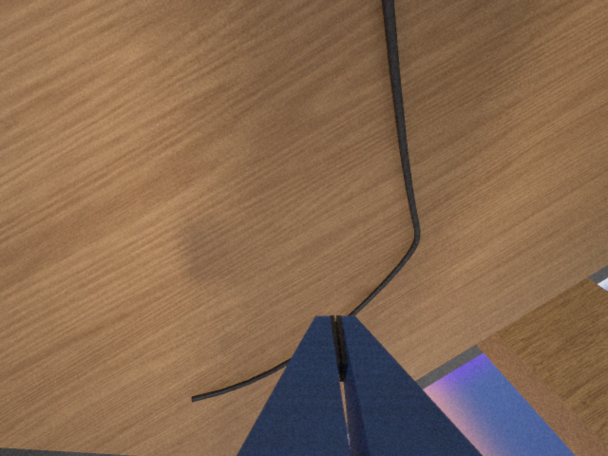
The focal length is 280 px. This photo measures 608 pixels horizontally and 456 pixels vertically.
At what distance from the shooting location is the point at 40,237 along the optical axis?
15.1cm

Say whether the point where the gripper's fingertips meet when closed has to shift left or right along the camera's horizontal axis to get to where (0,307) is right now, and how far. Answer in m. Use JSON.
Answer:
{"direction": "left", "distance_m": 0.194}

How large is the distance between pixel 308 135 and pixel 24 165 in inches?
5.56

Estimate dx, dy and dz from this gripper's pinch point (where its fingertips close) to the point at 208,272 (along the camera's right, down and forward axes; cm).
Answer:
(-8.6, -1.1, 8.3)

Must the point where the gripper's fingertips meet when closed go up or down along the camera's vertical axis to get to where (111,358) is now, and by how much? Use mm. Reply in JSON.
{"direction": "down", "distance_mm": 63}

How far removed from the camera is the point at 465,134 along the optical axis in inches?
8.83

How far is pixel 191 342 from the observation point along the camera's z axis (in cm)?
25.7

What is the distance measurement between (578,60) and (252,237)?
289mm

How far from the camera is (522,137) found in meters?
0.255

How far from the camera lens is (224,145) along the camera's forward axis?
6.22 inches

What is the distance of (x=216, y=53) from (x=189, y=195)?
0.253 ft

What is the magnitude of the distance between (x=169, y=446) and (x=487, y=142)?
0.519 m

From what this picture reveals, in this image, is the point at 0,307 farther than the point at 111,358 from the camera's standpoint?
No

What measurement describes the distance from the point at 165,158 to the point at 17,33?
66 millimetres

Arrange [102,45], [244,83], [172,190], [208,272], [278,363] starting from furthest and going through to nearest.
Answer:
[278,363] > [208,272] > [172,190] > [244,83] > [102,45]

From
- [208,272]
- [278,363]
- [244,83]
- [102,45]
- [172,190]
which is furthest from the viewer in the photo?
[278,363]

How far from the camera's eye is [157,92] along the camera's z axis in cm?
13.1

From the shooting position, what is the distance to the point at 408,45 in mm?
162

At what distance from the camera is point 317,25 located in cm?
13.9

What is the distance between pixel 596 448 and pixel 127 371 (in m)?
2.494

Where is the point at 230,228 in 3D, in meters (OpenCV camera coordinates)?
(-0.051, 0.000, 0.195)

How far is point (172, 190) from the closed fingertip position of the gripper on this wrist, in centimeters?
11.6

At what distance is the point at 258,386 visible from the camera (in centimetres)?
36.7

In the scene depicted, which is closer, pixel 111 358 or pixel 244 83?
pixel 244 83

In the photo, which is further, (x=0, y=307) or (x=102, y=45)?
(x=0, y=307)

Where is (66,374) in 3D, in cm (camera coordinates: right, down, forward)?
(-18.8, 11.6, 22.2)

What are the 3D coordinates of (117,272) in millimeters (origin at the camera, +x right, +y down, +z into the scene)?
(-121, 29, 182)
